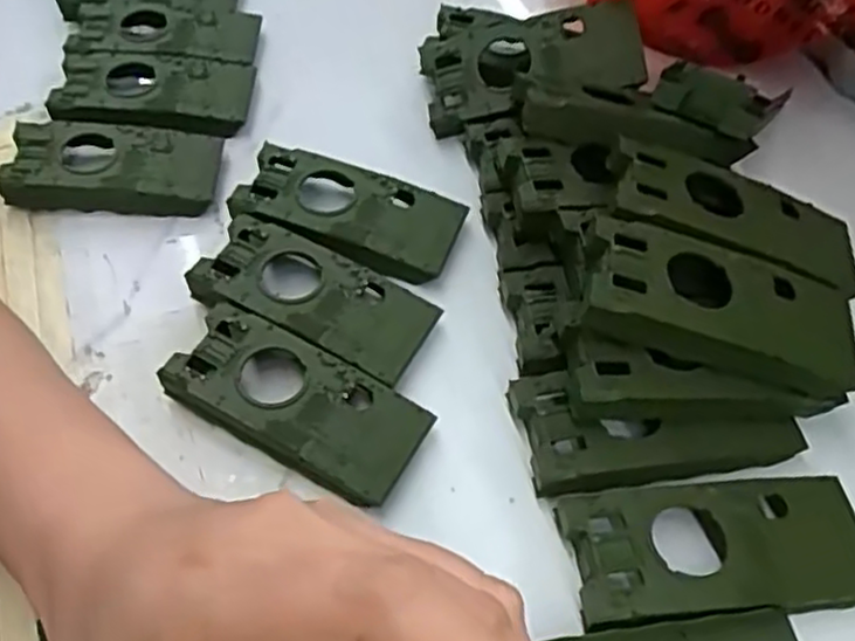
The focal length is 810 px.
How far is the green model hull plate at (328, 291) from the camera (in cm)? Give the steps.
Edge pixels: (199, 261), (416, 355)
Physical size ≈ 10.4 cm
Size in the image = sqrt((416 - 199)^2 + (355 - 261)^2) = 236 px
Distance from the camera = focal length * physical size / size in the image = 810 * 10.4 / 236 = 35.7 cm
